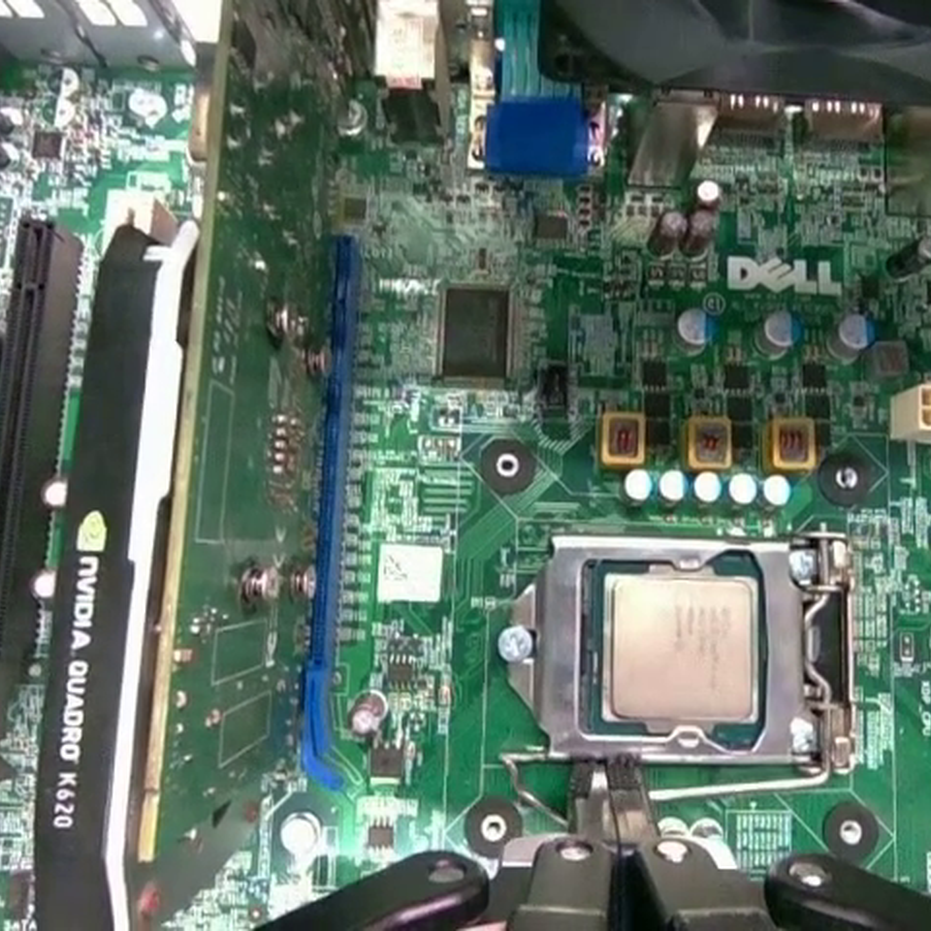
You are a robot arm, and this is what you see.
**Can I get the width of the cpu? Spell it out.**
Three centimetres.

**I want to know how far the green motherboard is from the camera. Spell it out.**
Seventeen centimetres.

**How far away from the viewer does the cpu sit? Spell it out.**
Sixteen centimetres.

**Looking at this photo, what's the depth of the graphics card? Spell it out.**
Nine centimetres.

